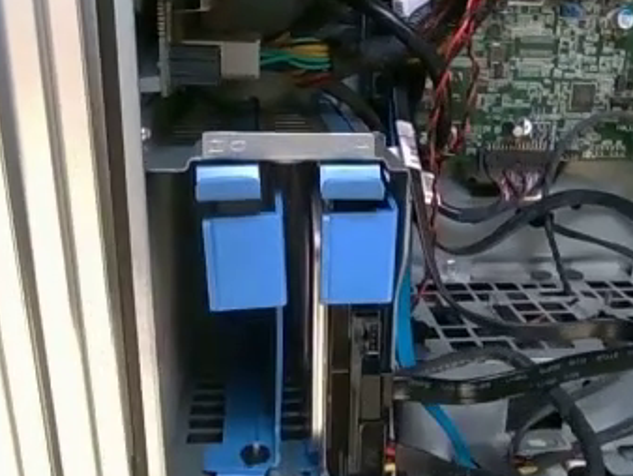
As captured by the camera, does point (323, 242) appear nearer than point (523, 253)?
Yes

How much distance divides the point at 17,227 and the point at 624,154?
28.3cm

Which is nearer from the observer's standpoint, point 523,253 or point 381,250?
point 381,250

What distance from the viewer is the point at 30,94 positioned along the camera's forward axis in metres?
0.327

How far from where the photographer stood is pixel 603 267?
0.376 metres

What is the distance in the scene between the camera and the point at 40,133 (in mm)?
332

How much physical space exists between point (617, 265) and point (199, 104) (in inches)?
9.60

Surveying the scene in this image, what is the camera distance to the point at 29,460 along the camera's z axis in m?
0.367

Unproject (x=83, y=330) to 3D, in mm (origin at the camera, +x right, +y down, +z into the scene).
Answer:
(-111, 44, 356)

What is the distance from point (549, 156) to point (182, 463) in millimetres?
210

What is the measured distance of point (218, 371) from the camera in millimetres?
311

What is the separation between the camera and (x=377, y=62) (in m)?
0.273

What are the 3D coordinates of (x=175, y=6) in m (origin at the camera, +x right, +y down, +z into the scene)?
(-0.037, -0.061, 0.201)

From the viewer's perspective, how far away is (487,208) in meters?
0.340

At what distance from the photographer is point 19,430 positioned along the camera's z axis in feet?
1.190

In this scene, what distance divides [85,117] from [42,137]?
0.069ft

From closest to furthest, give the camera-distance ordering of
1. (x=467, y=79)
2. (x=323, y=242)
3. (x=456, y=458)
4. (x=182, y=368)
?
1. (x=323, y=242)
2. (x=456, y=458)
3. (x=182, y=368)
4. (x=467, y=79)

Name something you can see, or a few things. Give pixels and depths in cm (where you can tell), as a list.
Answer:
- black wire plug [420,388]
- flat silver-grey disk [354,390]: 21.2 cm
